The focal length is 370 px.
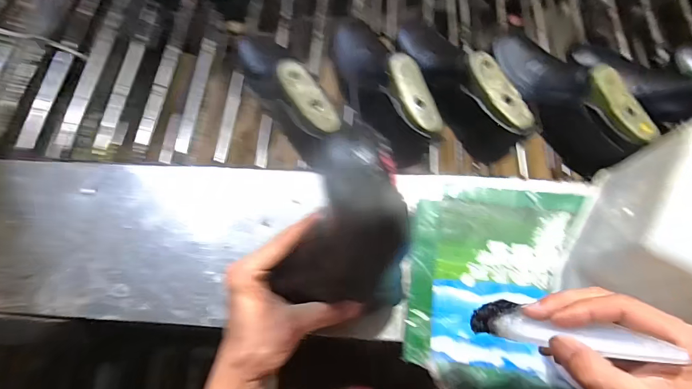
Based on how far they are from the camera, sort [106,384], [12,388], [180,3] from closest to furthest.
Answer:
1. [12,388]
2. [106,384]
3. [180,3]

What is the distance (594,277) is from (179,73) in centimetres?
70.4

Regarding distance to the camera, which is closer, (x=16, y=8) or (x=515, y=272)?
(x=515, y=272)

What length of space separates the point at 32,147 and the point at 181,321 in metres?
0.429

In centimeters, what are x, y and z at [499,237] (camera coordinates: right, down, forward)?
(19.4, 5.3, 45.5)

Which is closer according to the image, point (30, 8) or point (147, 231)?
point (147, 231)

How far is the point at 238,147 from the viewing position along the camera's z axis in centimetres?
60.4

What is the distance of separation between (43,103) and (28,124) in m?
0.048

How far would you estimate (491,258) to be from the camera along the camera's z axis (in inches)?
17.57

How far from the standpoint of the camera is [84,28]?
737 millimetres

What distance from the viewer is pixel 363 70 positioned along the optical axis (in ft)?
1.845

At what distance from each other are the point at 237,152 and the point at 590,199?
20.12 inches

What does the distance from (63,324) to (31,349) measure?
4.0cm

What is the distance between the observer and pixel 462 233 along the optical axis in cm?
45.9

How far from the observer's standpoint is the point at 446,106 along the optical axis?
529 mm

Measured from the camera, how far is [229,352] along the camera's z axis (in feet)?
1.070

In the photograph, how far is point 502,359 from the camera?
16.20 inches

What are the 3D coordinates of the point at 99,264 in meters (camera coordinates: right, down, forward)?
(-0.325, 0.092, 0.506)

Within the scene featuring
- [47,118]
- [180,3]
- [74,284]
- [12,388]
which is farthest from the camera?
[180,3]

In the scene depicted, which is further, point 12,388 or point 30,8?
point 30,8

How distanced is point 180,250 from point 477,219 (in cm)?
39.8

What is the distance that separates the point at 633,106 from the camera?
0.448 metres

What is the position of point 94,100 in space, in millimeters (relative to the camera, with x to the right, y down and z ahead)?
(-445, -168, 671)
